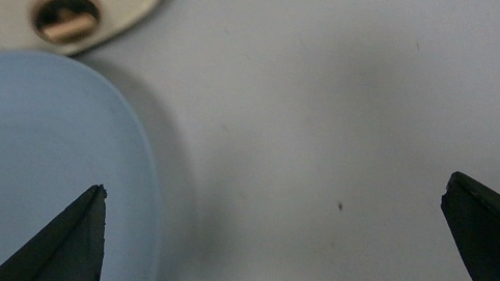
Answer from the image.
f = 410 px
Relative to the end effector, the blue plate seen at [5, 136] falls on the left.
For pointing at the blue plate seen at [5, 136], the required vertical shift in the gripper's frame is down.
